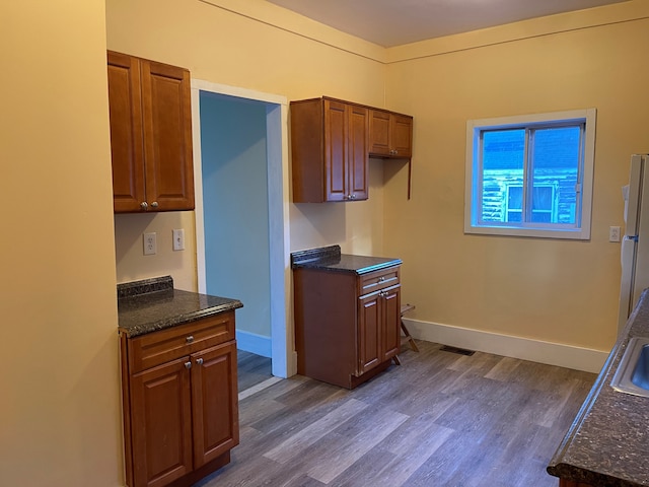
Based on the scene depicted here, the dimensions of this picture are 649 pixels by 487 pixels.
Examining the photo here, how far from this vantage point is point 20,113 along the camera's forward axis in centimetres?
178

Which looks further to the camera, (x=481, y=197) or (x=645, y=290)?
(x=481, y=197)

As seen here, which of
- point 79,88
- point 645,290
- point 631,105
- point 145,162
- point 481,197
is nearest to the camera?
point 79,88

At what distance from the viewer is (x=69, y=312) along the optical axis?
1960 millimetres

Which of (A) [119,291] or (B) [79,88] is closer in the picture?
(B) [79,88]

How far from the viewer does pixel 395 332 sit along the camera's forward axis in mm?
3951

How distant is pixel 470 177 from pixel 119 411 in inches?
132

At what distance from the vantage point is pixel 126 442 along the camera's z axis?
211 centimetres

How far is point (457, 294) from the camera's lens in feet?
14.7

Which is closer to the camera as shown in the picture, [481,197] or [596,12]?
[596,12]

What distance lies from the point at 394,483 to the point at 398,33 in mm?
3510

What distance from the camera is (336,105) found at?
3.58m

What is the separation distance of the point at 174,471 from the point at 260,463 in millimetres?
521

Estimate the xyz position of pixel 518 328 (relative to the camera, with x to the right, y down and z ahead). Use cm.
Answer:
(167, 73, 418)

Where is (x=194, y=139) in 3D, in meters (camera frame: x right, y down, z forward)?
(-0.79, -0.63, 2.94)

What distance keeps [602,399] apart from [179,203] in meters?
2.05

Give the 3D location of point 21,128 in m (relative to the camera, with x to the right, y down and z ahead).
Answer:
(-1.11, -0.42, 1.78)

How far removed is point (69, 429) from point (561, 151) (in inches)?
153

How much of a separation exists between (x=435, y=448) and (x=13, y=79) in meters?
2.68

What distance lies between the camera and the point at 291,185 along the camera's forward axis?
3691 millimetres

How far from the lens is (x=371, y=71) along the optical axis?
452cm

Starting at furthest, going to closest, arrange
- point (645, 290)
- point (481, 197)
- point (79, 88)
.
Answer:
point (481, 197) → point (645, 290) → point (79, 88)

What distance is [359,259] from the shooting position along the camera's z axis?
13.0ft
